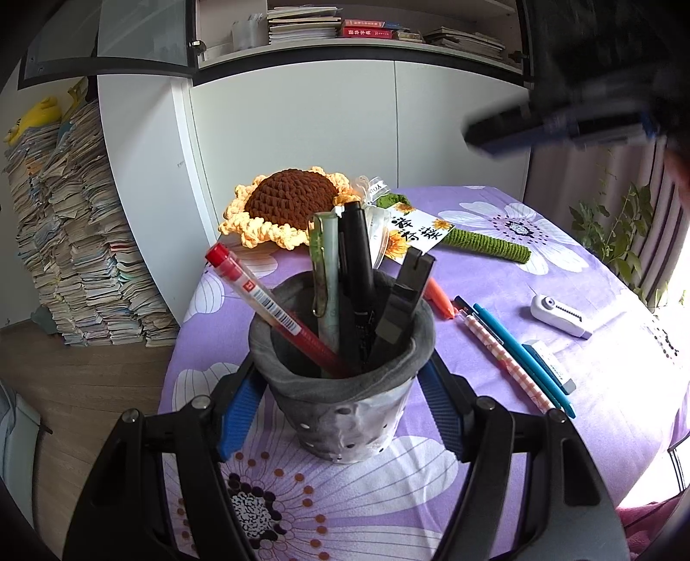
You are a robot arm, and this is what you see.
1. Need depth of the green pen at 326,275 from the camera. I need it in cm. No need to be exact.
11
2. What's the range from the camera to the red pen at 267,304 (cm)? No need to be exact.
9
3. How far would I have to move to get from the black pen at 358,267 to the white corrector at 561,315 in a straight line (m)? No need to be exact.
0.22
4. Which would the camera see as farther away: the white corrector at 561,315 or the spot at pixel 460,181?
spot at pixel 460,181
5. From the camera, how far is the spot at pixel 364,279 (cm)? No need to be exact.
11
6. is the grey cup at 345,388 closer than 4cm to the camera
no
